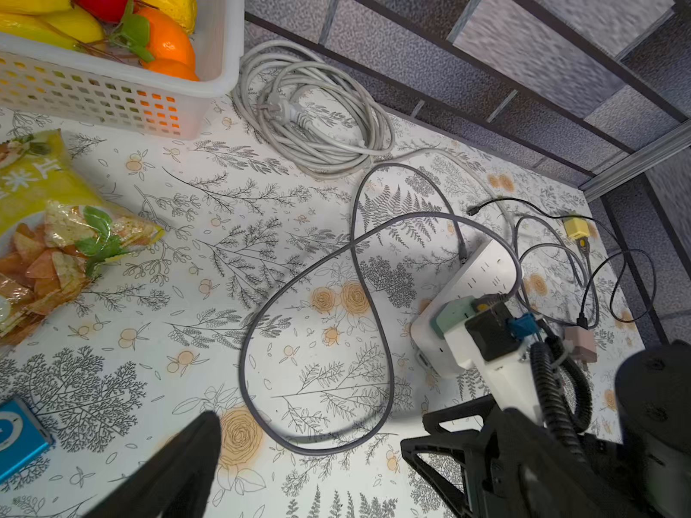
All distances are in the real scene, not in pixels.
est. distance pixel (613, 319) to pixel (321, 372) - 60.5 cm.
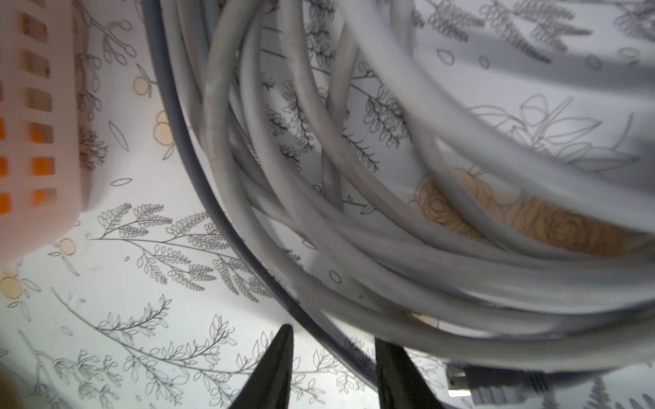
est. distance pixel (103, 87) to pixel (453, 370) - 18.4 cm.
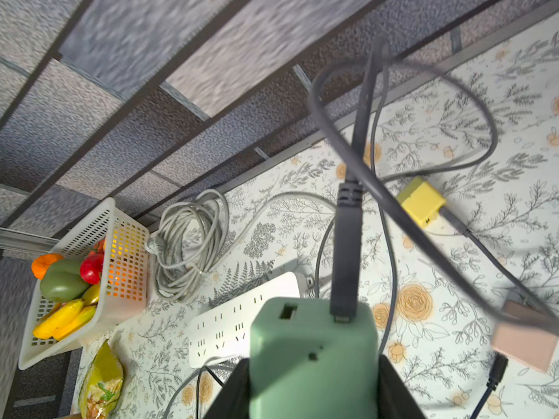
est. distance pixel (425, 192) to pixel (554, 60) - 19.8 cm.
